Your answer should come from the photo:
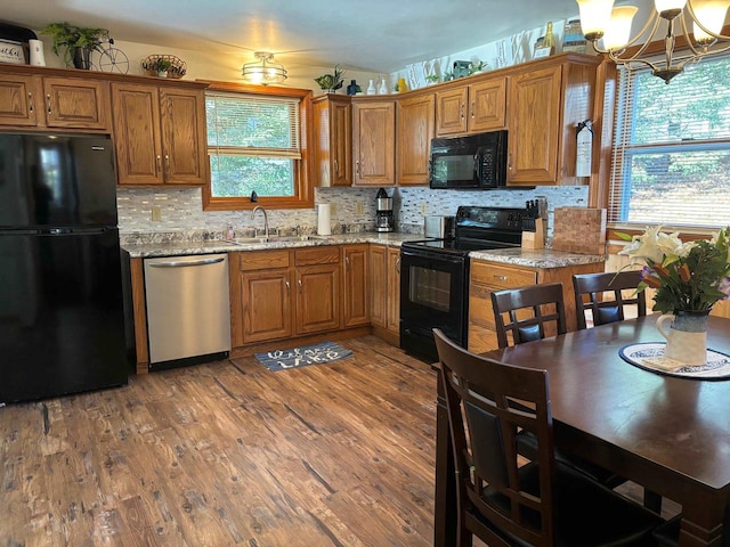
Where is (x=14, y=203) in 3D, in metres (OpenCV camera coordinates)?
(-2.04, -0.41, 3.17)

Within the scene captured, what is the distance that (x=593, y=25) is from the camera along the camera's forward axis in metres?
1.89

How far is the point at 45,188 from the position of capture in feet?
10.6

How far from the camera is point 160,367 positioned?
3965 mm

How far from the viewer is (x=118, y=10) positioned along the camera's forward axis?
11.2ft

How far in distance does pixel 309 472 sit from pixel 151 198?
2.68 metres

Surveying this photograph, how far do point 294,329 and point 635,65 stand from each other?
3052 mm

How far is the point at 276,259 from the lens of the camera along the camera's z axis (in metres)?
4.30

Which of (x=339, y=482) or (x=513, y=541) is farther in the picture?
(x=339, y=482)

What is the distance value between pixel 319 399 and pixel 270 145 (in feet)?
8.19

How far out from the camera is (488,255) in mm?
3537

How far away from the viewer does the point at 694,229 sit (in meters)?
3.10

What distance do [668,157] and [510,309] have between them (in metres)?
1.90

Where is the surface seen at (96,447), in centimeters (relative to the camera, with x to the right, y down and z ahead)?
(-139, 90, 282)

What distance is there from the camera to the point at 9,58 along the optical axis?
351 centimetres

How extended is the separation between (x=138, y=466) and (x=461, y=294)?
2.23 metres

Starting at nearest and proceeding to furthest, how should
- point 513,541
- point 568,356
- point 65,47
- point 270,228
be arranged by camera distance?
point 513,541
point 568,356
point 65,47
point 270,228

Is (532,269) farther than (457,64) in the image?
No

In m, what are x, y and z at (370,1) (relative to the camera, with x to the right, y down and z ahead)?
(0.03, -1.62, 3.25)

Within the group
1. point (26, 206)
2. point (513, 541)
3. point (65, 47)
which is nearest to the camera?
point (513, 541)

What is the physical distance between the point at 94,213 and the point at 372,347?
7.65 ft

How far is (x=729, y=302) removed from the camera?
2902mm

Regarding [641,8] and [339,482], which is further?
[641,8]
